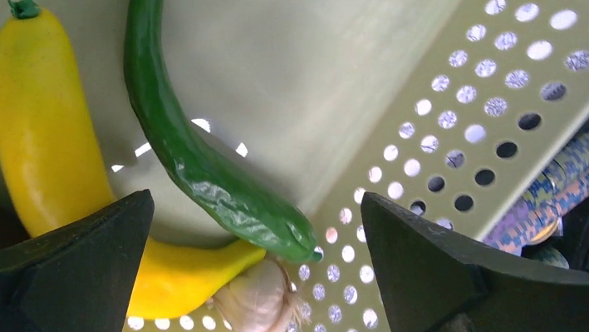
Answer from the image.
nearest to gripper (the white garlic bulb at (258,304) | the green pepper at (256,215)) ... The green pepper
